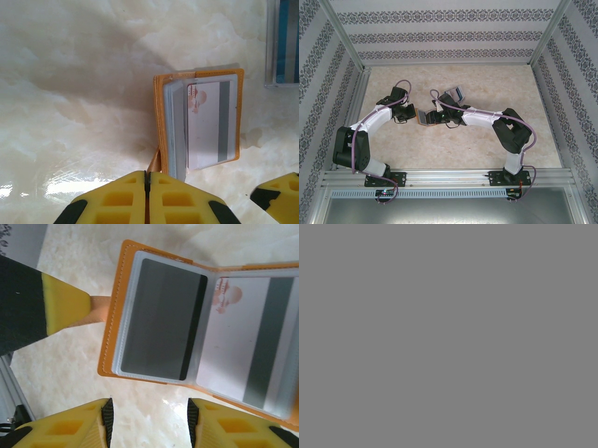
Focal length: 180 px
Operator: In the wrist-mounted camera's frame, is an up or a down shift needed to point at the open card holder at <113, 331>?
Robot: Up
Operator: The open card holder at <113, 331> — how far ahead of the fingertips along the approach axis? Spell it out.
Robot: Six centimetres
